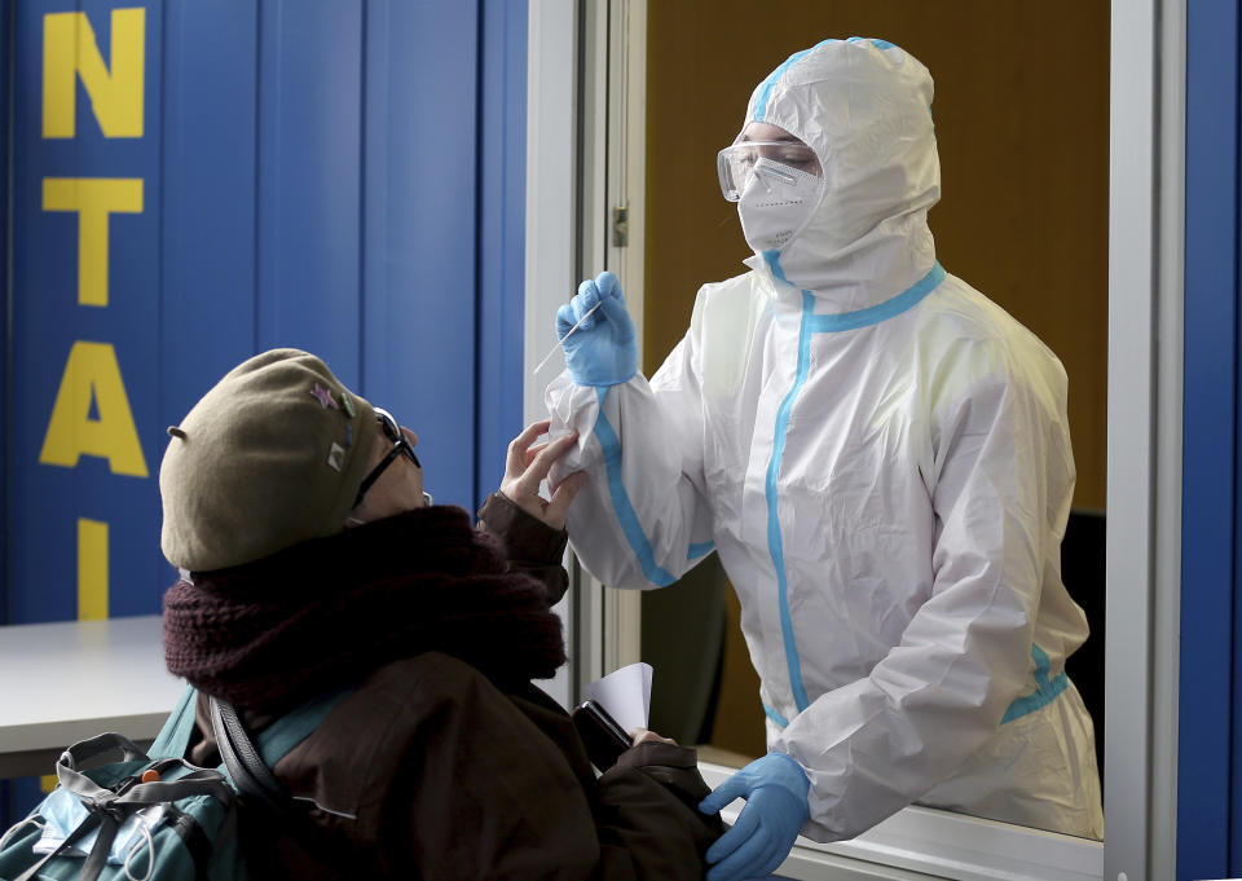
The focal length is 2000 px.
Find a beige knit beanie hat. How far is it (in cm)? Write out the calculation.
Pixel: (263, 463)
Edges: (167, 556), (343, 386)
Size in the image = √((343 - 167)² + (556 - 386)²) = 245 px
Real size ≈ 23.5 cm
Depth = focal length × real size / size in the image = 2000 × 23.5 / 245 = 191.8 cm
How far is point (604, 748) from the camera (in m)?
2.226
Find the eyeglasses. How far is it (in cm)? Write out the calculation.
Pixel: (392, 453)
Edges: (357, 506), (396, 421)
Size in the image = √((396 - 357)² + (506 - 421)²) = 94 px
Real size ≈ 9.7 cm
Depth = focal length × real size / size in the image = 2000 × 9.7 / 94 = 206.4 cm
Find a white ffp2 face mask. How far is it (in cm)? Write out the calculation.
Pixel: (776, 205)
Edges: (751, 246), (797, 170)
Size in the image = √((797 - 751)² + (246 - 170)²) = 89 px
Real size ≈ 11.0 cm
Depth = focal length × real size / size in the image = 2000 × 11.0 / 89 = 247.2 cm
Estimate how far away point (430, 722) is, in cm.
189.4
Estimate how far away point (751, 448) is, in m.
2.563
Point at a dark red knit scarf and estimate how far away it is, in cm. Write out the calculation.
Pixel: (359, 611)
Edges: (164, 634), (545, 595)
Size in the image = √((545 - 164)² + (634 - 595)²) = 383 px
Real size ≈ 37.2 cm
Depth = focal length × real size / size in the image = 2000 × 37.2 / 383 = 194.3 cm
